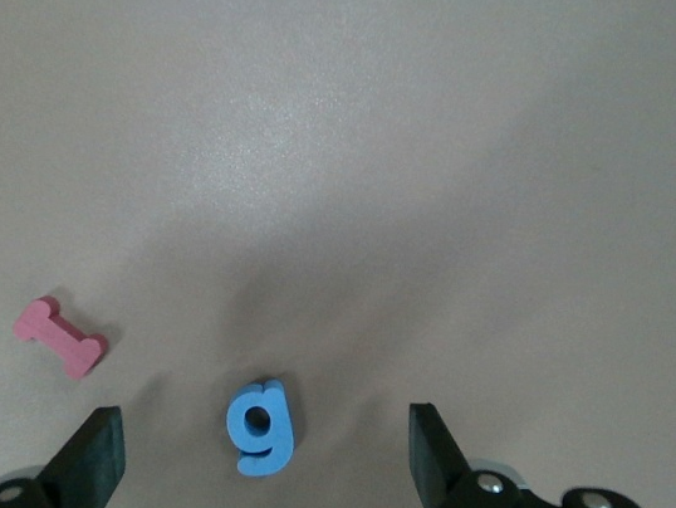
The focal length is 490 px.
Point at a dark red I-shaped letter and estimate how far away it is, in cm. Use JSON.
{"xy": [62, 337], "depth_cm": 17.7}
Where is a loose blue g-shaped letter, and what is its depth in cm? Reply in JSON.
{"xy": [260, 428], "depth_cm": 18.8}
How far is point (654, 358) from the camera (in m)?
0.197
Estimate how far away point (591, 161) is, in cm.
19.3
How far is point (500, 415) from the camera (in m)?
0.194
